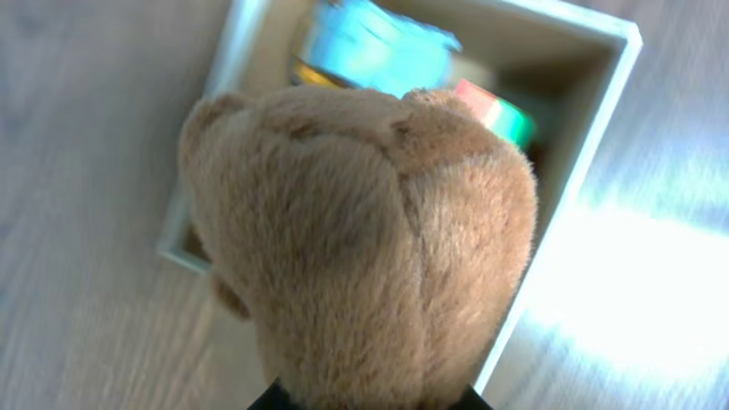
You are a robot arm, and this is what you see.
I want to know how far pixel (x=685, y=230) is from the camera.
Options: 129.2 cm | 43.2 cm | 74.7 cm | 24.9 cm
24.9 cm
Camera distance of pixel (x=540, y=326)?
Options: 232.9 cm | 113.5 cm | 55.3 cm | 26.9 cm
26.9 cm
Relative to the camera, is pixel (x=112, y=144) nearer than pixel (x=702, y=169)?
Options: No | Yes
No
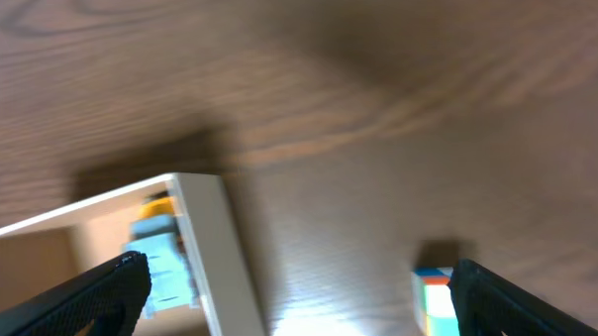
I want to know how far pixel (x=492, y=6) is from the camera.
Options: 18.5 cm | 32.2 cm | 55.9 cm
32.2 cm
Camera distance of pixel (x=405, y=165)?
Options: 87.4 cm | 32.2 cm | 53.0 cm
32.2 cm
Relative to the camera, is pixel (x=138, y=316) nearer than pixel (x=359, y=206)?
Options: No | Yes
Yes
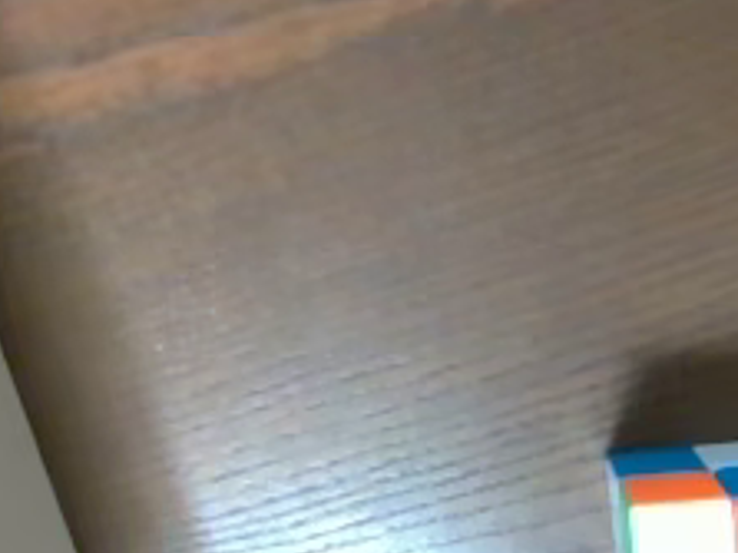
I want to know how far pixel (x=1, y=14) is from the camera.
Options: 32.2 cm | 152.5 cm | 70.1 cm
32.2 cm
Camera distance of pixel (x=4, y=183)?
Options: 32.7 cm | 56.0 cm
32.7 cm
